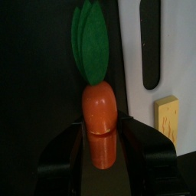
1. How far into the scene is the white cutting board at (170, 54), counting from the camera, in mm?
132 mm
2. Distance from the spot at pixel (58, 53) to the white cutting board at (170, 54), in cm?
12.3 cm
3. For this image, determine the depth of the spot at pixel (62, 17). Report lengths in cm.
11.8 cm
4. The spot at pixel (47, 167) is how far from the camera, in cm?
6.9 cm
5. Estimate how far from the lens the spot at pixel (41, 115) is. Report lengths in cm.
15.1 cm
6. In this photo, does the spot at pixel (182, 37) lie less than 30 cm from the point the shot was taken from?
yes
